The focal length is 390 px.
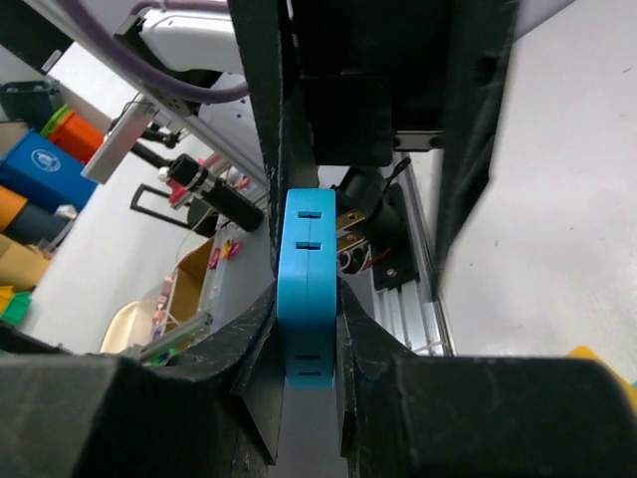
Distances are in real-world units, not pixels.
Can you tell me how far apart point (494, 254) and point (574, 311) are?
118 millimetres

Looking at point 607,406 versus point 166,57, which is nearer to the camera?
point 607,406

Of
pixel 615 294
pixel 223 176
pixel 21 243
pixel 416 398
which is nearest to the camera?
pixel 416 398

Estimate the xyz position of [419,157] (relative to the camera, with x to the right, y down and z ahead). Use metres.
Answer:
(0.164, -0.139, 0.688)

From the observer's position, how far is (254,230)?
37.88 inches

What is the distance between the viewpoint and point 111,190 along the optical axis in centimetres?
242.1

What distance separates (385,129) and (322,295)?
0.341ft

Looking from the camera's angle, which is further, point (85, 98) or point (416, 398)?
point (85, 98)

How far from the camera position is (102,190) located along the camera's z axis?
2.407 m

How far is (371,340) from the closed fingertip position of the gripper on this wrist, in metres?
0.064

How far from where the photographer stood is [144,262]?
7.145 feet

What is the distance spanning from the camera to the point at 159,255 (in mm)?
2192

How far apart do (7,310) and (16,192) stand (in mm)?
849

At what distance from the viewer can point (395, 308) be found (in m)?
0.542

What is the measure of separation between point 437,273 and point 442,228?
0.018m

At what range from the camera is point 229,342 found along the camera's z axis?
0.279 feet

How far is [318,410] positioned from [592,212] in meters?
0.485

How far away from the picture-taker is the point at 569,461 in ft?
0.095

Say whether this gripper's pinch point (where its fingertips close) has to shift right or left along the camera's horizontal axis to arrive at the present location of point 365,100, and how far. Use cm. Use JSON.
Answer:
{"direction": "right", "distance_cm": 2.3}

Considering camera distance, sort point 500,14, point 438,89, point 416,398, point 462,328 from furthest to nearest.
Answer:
point 462,328
point 438,89
point 500,14
point 416,398

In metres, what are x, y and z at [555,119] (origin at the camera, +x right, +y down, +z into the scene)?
(0.317, -0.162, 0.535)

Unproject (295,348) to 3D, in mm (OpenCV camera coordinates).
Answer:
(-7, 26, 91)

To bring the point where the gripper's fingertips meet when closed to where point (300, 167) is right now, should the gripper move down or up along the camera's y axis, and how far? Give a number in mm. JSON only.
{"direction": "up", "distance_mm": 48}

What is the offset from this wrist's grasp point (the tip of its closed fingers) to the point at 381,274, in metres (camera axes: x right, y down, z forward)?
(0.088, 0.037, 0.436)

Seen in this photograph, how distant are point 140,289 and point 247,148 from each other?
1.615 metres

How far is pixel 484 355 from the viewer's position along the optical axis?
0.449 m

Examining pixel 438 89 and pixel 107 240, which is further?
pixel 107 240
